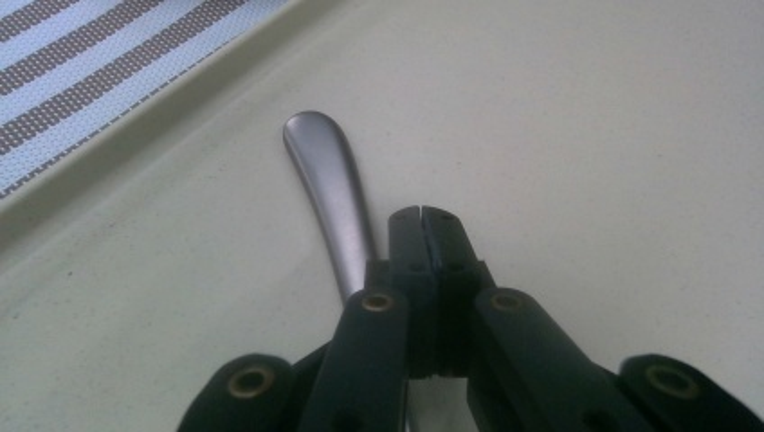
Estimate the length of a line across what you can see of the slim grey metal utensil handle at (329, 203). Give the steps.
True size ≈ 1.5 cm
Endpoints: (313, 210), (360, 193)
Size in pixels = √((360 - 313)² + (210 - 193)²) = 50 px
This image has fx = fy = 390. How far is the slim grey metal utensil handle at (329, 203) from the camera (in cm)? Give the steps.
Distance = focal length × true size / size in pixels = 390 × 1.5 / 50 = 11.7 cm
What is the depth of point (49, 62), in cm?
13.6
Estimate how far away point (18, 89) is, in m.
0.131
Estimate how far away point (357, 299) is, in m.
0.071
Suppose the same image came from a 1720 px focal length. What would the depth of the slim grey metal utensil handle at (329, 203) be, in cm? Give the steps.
Distance = focal length × true size / size in pixels = 1720 × 1.5 / 50 = 51.6 cm
